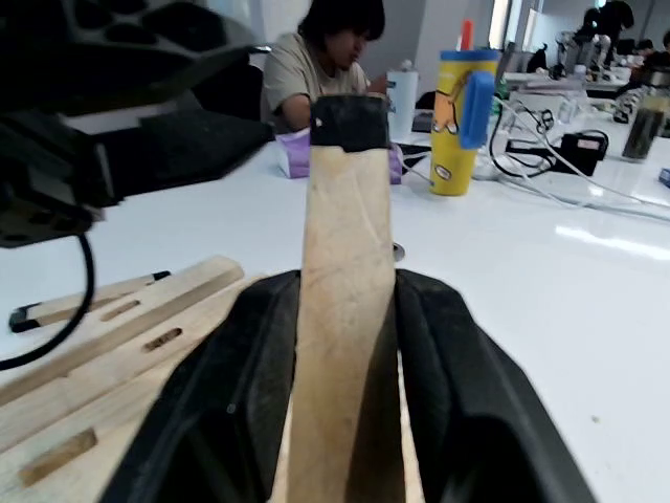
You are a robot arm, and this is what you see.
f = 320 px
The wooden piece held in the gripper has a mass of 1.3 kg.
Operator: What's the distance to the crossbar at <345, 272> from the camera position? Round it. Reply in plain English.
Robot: Estimated at 0.09 m.
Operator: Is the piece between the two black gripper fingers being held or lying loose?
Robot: Being held
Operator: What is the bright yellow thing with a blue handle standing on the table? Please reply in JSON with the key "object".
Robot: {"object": "tumbler cup"}
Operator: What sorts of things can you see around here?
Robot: I can see wooden pieces, black gripper fingers, a cup with a handle, a purple package, cables, a bottle and a seated person at a white table.
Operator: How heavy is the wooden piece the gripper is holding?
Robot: The wooden piece in the gripper has a mass of 1.3 kg.
